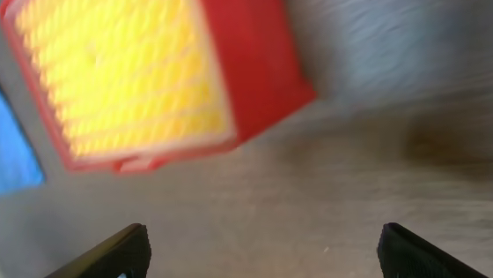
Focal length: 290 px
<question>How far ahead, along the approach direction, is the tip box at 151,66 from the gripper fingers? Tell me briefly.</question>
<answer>The tip box at 151,66: 24 mm.</answer>
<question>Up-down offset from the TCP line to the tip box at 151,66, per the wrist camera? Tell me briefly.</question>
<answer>Estimate: 49 mm up.</answer>
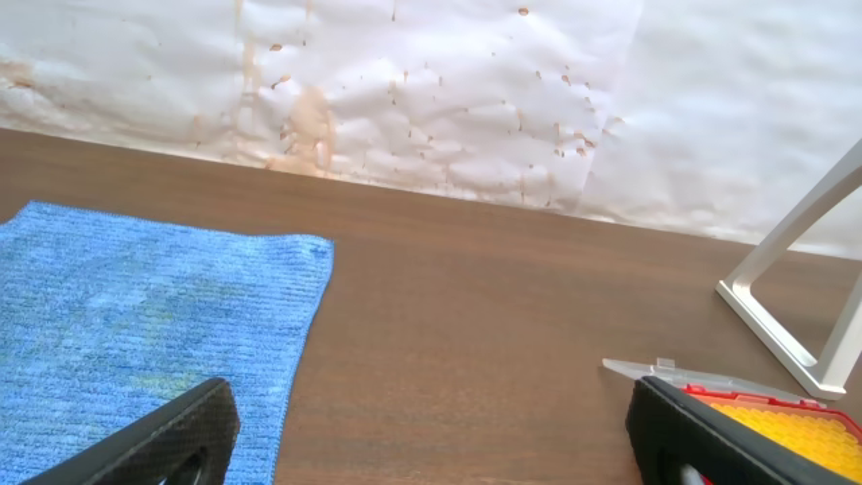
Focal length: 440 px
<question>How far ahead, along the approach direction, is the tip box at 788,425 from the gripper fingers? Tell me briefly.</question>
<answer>The tip box at 788,425: 139 mm.</answer>
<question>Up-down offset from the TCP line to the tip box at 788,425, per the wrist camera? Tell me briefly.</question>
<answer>Estimate: 152 mm down.</answer>
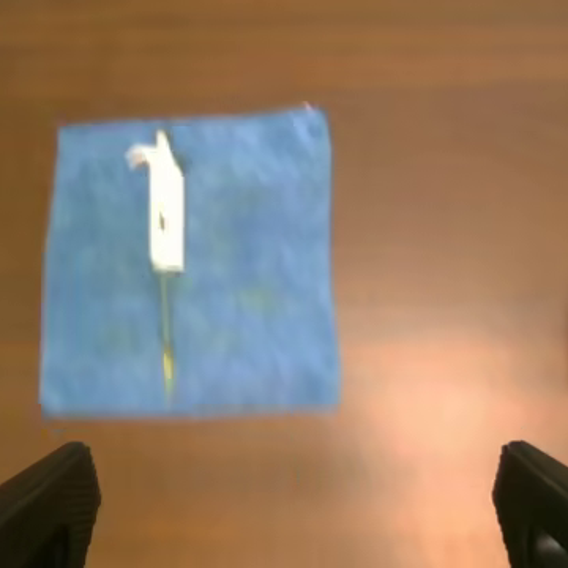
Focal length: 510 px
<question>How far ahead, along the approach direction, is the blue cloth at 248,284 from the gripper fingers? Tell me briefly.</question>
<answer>The blue cloth: 386 mm.</answer>
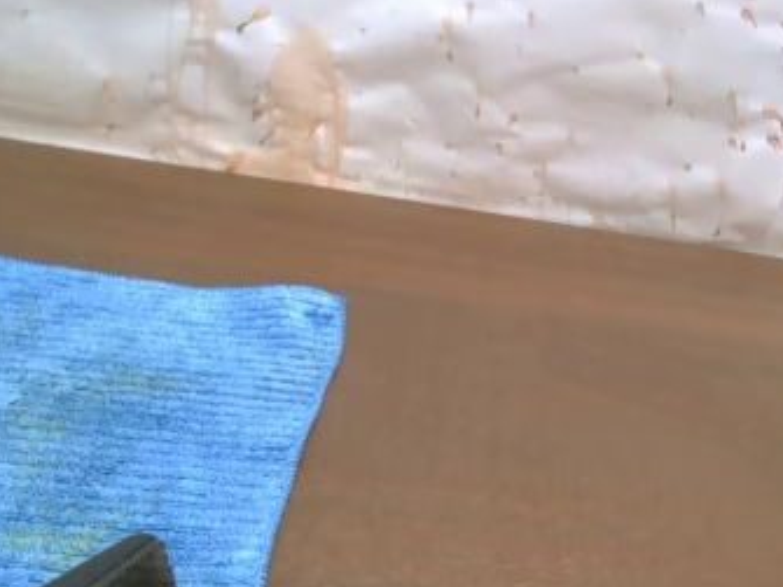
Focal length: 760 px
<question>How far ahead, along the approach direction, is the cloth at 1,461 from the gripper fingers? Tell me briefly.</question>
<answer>The cloth at 1,461: 164 mm.</answer>
